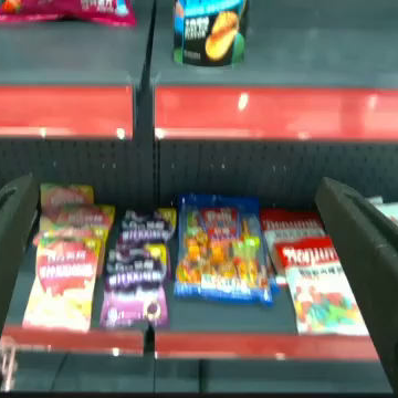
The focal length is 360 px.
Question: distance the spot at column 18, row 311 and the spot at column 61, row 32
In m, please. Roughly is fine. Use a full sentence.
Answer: The direct distance between the spot at column 18, row 311 and the spot at column 61, row 32 works out to 0.43m.

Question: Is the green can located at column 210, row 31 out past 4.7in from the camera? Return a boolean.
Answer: true

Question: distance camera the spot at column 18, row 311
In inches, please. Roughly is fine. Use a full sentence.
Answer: The distance between the lens and the spot at column 18, row 311 is 22in.

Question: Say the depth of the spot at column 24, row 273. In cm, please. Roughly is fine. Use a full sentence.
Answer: Along the camera's viewing axis, the spot at column 24, row 273 is 60cm out.

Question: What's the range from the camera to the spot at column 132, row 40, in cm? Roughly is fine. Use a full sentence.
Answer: Relative to the camera, the spot at column 132, row 40 sits at a depth of 36cm.

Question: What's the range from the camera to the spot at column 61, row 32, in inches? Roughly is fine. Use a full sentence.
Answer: The depth of the spot at column 61, row 32 is 15in.

